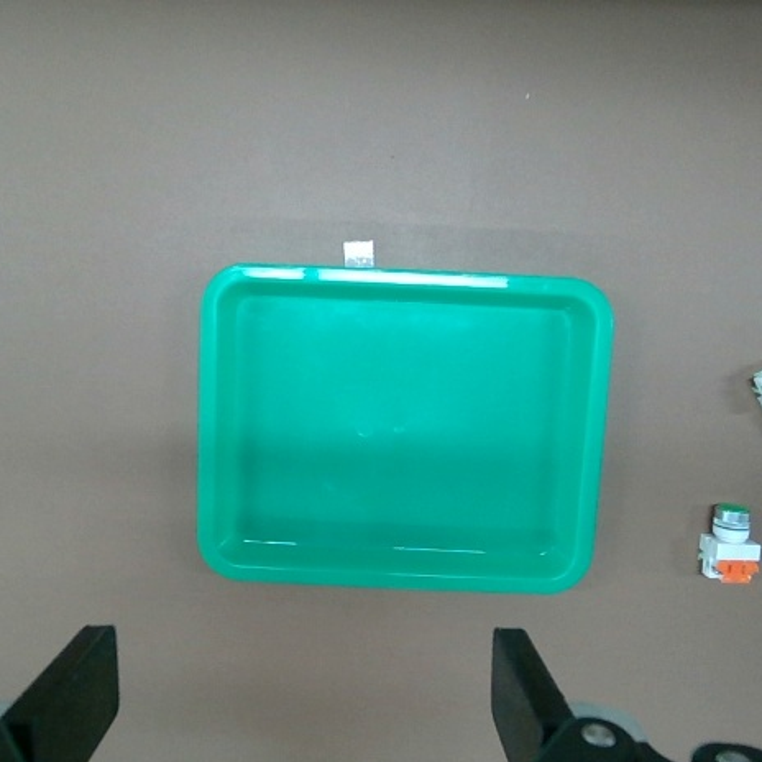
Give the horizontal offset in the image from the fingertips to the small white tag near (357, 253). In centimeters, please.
1.8 cm to the right
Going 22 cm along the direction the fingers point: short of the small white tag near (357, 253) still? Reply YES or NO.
YES
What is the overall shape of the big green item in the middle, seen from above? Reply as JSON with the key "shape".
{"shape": "rectangle with rounded corners"}
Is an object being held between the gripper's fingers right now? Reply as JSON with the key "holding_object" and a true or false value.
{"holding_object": false}
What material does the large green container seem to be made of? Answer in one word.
Plastic
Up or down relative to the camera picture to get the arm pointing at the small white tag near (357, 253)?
Up
